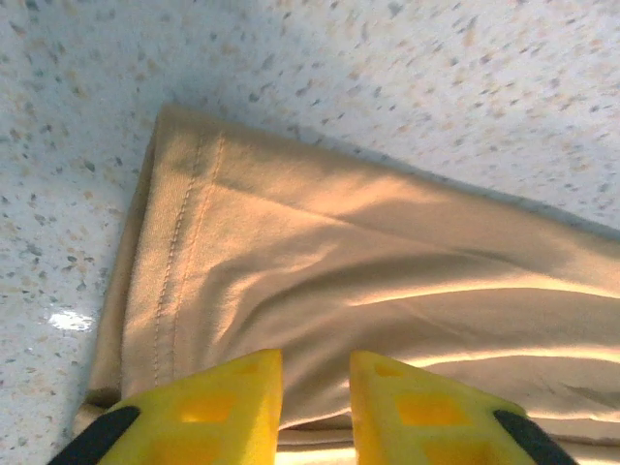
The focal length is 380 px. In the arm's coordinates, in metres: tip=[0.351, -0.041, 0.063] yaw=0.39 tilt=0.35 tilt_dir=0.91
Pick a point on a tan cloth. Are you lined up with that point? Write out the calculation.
Tan cloth: pixel (263, 241)
Where the gripper would land: (274, 286)
Gap right in the picture ≈ -0.004 m
Gap up in the picture ≈ 0.018 m
Picture right, in the arm's axes = (cos(yaw), sin(yaw)) = (cos(0.39), sin(0.39)) = (0.925, 0.380)
Picture up, in the arm's axes = (-sin(yaw), cos(yaw)) = (-0.380, 0.925)
Move = gap right · picture right + gap up · picture up = -0.004 · (0.925, 0.380) + 0.018 · (-0.380, 0.925) = (-0.011, 0.015) m
Goal = tip + move = (0.351, -0.041) + (-0.011, 0.015) = (0.340, -0.026) m
Length of the move = √((-0.011)² + 0.015²) = 0.019 m
Lined up (within 0.02 m)? 0.019 < 0.02, so yes
